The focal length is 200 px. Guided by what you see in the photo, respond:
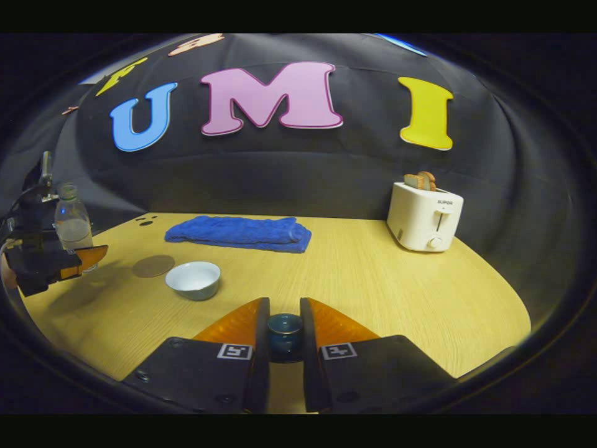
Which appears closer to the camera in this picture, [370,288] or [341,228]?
[370,288]

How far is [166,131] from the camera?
456 millimetres

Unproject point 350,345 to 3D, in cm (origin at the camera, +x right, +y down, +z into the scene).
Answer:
(2.4, 6.0, 7.0)

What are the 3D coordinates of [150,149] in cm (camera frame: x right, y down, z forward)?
(-48.7, -29.1, 48.3)

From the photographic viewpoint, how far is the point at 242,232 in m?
0.472

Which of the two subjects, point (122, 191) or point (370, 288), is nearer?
point (370, 288)

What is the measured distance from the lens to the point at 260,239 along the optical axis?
440mm

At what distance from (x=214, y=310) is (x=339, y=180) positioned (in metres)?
0.466

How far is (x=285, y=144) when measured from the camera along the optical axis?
486 mm

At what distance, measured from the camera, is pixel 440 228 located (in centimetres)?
36.4

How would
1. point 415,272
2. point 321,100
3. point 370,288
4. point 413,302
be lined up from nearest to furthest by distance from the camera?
point 413,302, point 370,288, point 415,272, point 321,100

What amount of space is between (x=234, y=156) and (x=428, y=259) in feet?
1.899

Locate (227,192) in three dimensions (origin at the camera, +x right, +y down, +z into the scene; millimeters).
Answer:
(-218, -111, 579)

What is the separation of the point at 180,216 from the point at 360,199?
0.607 m

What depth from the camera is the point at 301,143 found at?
48.2cm

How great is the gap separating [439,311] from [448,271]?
143 mm

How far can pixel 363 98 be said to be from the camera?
0.403 m

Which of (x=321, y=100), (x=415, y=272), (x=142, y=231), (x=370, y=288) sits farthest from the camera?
(x=142, y=231)

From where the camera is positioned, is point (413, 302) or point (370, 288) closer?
point (413, 302)

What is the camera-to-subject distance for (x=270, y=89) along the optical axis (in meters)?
0.410

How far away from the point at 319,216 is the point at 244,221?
0.228 m

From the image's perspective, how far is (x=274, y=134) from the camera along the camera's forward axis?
47.2 centimetres

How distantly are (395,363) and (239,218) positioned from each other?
21.35 inches
